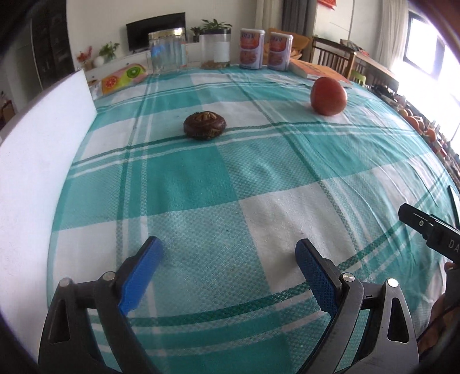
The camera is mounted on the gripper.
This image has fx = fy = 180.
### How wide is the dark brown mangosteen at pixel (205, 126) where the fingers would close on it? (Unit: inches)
1.8 inches

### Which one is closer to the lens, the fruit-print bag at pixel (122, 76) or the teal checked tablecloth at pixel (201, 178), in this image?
the teal checked tablecloth

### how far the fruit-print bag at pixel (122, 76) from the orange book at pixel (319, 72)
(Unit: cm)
53.4 centimetres

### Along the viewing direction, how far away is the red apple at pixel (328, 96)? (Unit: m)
0.209 metres

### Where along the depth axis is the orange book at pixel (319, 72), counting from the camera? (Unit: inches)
15.3 inches

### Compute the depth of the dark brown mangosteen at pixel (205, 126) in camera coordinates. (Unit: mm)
173 millimetres

